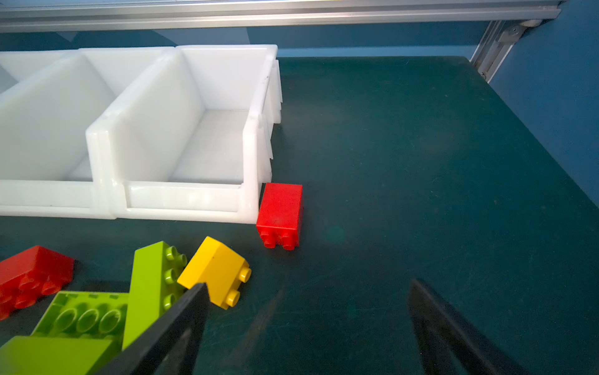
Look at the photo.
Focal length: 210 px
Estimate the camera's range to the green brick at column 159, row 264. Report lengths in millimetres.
147 mm

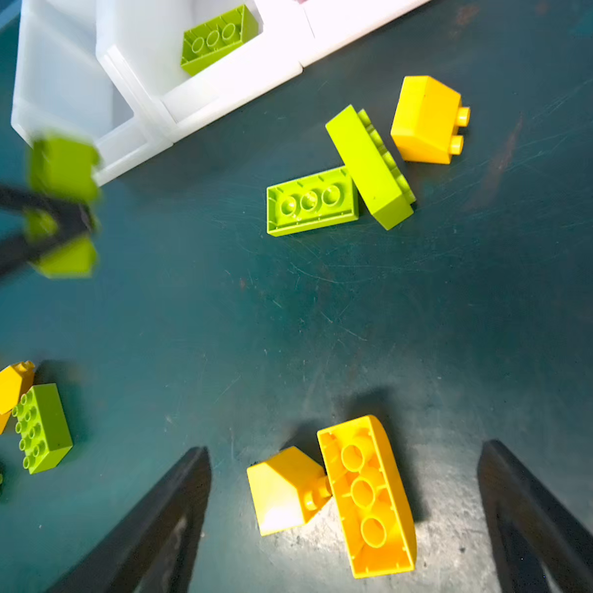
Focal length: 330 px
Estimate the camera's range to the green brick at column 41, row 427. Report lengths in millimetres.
293 mm

